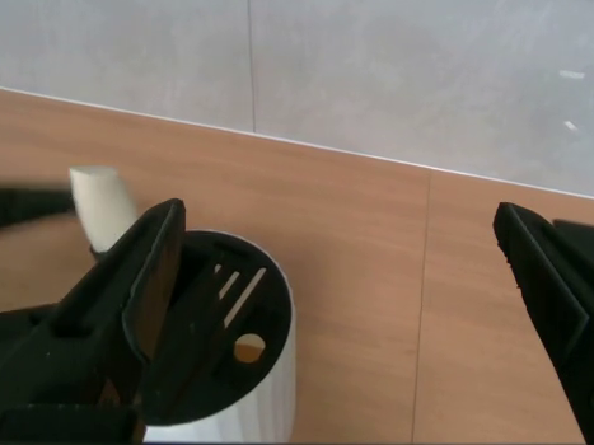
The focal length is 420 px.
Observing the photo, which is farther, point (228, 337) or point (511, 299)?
point (511, 299)

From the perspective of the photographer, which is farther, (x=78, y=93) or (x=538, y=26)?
(x=78, y=93)

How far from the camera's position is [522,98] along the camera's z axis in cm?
53.2

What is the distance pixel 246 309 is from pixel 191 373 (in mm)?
61

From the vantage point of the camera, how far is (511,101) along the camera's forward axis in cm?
53.8

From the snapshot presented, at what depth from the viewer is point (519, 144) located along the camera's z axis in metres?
0.58

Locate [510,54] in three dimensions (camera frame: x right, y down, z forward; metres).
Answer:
(0.262, -0.207, 0.497)

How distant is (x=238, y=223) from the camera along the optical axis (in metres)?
0.58

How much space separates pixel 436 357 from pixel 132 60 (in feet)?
1.98

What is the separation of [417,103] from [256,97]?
241 millimetres

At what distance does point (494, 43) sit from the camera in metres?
0.49

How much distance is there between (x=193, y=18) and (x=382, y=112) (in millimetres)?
293

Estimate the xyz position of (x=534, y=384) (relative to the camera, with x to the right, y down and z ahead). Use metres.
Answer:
(0.242, 0.165, 0.412)

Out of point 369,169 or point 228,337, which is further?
point 369,169

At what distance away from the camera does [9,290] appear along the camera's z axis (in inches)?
19.96

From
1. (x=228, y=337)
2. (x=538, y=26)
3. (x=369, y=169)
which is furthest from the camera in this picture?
(x=369, y=169)

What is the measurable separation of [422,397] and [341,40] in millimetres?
440

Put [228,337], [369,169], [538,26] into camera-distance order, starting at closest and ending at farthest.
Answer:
[228,337]
[538,26]
[369,169]

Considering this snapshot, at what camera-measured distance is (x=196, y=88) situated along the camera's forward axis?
65.7cm

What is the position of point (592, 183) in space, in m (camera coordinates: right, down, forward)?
(0.433, -0.057, 0.591)

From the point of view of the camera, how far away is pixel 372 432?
383 mm

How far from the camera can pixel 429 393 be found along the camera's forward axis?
0.41 metres

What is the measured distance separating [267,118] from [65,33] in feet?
1.09
